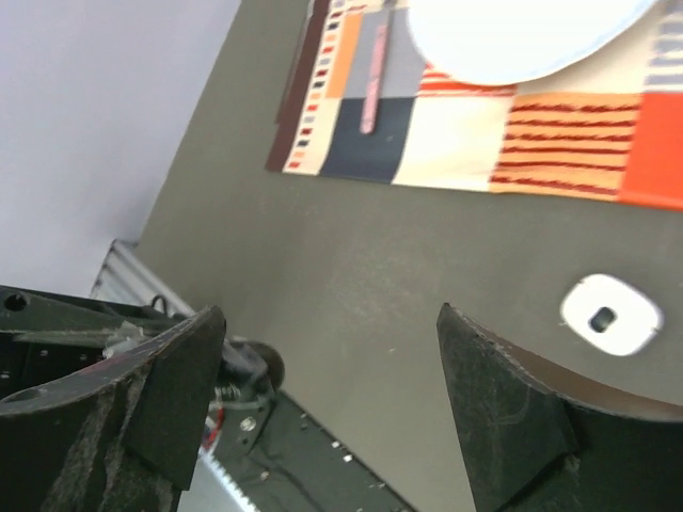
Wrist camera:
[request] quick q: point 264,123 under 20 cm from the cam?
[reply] No.
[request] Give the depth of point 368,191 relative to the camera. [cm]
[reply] 42 cm.
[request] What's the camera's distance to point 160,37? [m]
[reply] It's roughly 0.57 m from the lens.
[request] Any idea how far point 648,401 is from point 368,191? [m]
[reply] Around 0.36 m.
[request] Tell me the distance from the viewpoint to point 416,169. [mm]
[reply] Point 416,169 sits about 392 mm away.
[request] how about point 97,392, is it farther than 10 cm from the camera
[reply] No.
